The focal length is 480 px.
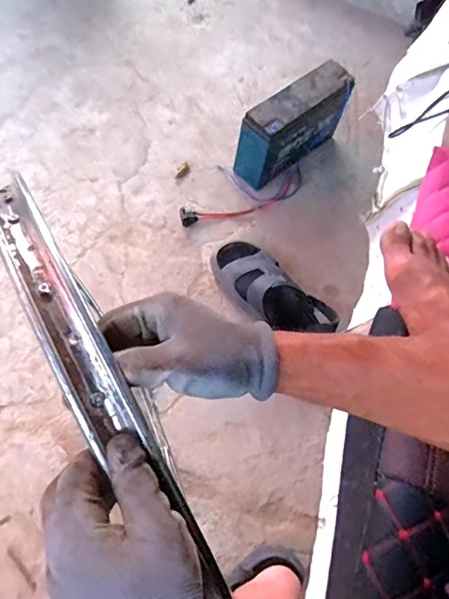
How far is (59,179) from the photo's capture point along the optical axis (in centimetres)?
99.3

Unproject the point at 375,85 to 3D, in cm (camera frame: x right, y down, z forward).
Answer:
(41.4, -58.7, 130.6)

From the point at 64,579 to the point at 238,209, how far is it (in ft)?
2.656

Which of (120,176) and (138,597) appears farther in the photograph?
(120,176)

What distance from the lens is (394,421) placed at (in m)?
0.362

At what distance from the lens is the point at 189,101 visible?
1106 millimetres

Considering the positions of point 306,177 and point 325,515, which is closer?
point 325,515

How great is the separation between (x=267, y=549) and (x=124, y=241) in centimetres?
58.8

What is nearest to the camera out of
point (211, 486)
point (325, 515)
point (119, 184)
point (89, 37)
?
point (325, 515)

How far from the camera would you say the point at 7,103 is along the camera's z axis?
3.544 ft

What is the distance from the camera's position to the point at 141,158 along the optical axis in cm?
103.6

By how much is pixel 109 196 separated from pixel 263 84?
51.3 cm

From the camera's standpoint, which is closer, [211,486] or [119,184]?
[211,486]

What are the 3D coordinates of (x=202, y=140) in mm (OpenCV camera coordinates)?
(-51, -360, 1080)

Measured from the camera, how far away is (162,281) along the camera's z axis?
91.1cm

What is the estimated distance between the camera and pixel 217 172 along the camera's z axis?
40.22 inches

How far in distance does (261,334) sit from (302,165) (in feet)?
2.615

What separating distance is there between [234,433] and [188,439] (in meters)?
0.077

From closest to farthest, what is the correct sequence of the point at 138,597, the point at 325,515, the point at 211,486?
the point at 138,597 < the point at 325,515 < the point at 211,486

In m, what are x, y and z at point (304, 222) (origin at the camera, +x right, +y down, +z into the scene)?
(0.160, -0.154, 0.959)

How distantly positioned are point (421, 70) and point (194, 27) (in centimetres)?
69.4

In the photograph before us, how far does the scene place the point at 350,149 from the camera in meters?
1.097

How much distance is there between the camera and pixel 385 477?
49.0cm
